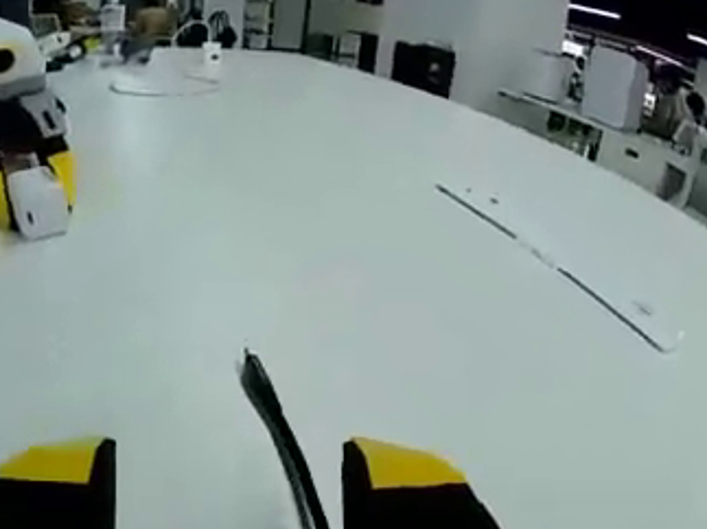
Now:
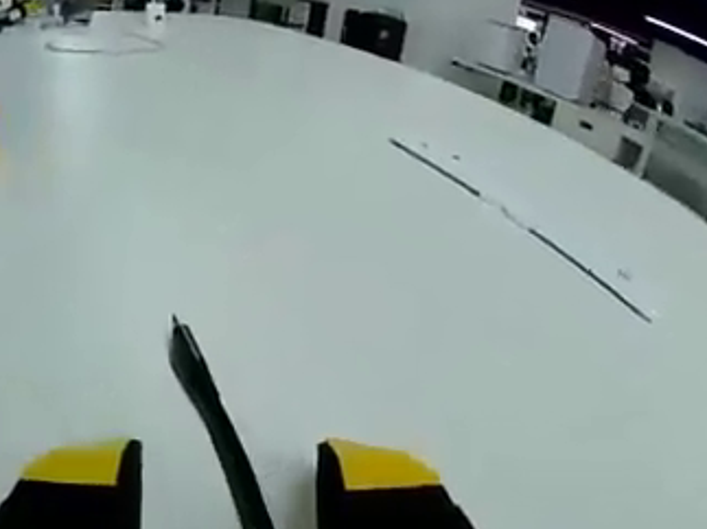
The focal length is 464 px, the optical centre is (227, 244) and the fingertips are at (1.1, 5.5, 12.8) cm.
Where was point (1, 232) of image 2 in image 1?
[90, 271]
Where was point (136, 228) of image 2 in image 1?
[209, 269]
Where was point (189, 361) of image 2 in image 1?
[258, 385]
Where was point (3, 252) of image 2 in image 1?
[94, 288]
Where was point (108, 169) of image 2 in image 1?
[180, 214]
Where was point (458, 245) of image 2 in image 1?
[489, 286]
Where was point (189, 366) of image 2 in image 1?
[259, 389]
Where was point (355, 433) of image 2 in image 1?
[384, 436]
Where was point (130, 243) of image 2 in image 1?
[204, 283]
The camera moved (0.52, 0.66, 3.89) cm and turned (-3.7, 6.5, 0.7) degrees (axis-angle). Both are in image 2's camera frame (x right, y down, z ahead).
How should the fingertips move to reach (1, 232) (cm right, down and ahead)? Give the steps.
Match in image 1: (90, 271)
Lens distortion: too large to triangulate
Depth by eye ≈ 21.3 cm
Right of the camera ≈ -11.4 cm
Down from the camera ≈ -0.6 cm
From the fingertips = (right, down, depth) − fingertips = (-11.4, -0.6, 21.3) − (1.1, 5.5, 12.8) = (-12.5, -6.1, 8.5) cm
Is that point where the fingertips would close? no
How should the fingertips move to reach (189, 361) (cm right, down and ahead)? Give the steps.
Match in image 1: (258, 385)
Lens distortion: too large to triangulate
Depth by eye ≈ 15.8 cm
Right of the camera = (x − centre x) × depth / focal length = (189 − 227) × 15.8 / 464 = -1.3 cm
Down from the camera = (y − centre y) × depth / focal length = (361 − 244) × 15.8 / 464 = 4.0 cm
From the fingertips = (right, down, depth) − fingertips = (-1.3, 4.0, 15.8) − (1.1, 5.5, 12.8) = (-2.4, -1.5, 3.0) cm
Is that point where the fingertips would close? no
